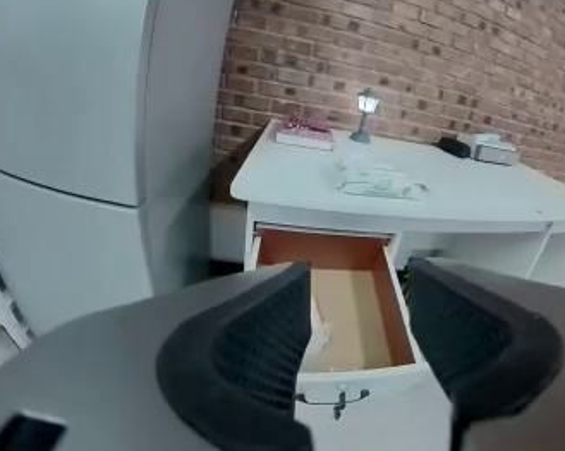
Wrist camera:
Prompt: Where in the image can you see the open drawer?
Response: [364, 312]

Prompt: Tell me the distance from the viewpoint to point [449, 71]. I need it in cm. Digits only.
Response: 76.0

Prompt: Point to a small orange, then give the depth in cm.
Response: No small orange in view.

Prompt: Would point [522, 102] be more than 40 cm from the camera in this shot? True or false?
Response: True.

